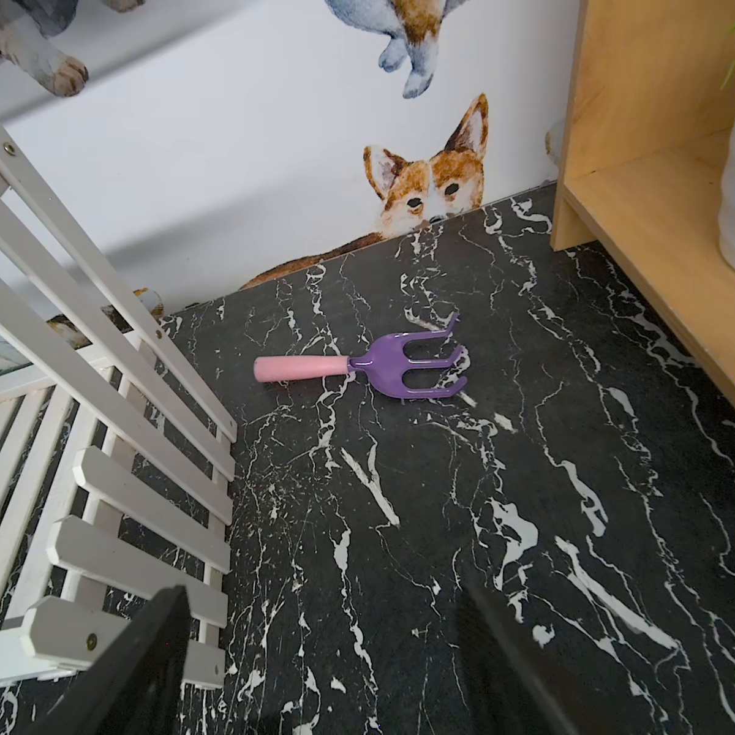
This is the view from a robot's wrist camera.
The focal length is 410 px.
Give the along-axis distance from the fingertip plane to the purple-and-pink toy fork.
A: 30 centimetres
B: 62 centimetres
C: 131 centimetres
A
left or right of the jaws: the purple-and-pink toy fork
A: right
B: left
A
